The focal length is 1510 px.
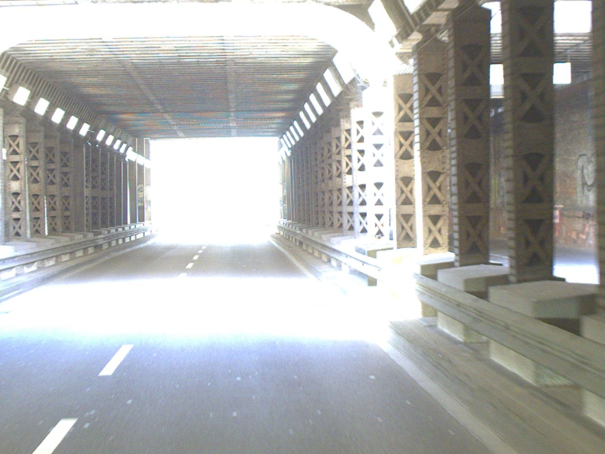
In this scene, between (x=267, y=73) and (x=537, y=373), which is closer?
(x=537, y=373)

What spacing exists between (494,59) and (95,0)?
8.22 meters

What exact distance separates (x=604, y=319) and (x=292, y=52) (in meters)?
21.1

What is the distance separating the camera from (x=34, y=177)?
115 ft

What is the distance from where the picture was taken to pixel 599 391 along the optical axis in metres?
9.10

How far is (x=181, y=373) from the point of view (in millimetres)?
14174

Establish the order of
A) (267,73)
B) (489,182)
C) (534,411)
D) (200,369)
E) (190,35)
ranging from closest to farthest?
1. (534,411)
2. (200,369)
3. (489,182)
4. (190,35)
5. (267,73)

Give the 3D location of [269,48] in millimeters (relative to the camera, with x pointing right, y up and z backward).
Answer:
(-688, 3637, -30914)

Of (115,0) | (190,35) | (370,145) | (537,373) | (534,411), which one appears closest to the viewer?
(534,411)

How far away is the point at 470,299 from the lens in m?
14.4

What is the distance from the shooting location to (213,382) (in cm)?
1337

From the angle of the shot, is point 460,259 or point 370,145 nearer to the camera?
point 460,259

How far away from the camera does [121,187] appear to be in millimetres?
57615

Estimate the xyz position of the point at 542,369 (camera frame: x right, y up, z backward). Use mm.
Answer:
(1796, -1056, -11317)

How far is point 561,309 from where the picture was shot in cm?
1111

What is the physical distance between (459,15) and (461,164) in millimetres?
2561

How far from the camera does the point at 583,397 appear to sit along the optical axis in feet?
34.7

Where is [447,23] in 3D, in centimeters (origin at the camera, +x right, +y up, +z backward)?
(193, 269, -2007)

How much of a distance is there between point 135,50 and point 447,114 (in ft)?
38.0

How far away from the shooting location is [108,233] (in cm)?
5150

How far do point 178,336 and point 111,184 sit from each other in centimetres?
3650

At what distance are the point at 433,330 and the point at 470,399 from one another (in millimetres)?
4608

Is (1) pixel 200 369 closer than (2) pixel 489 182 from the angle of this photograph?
Yes
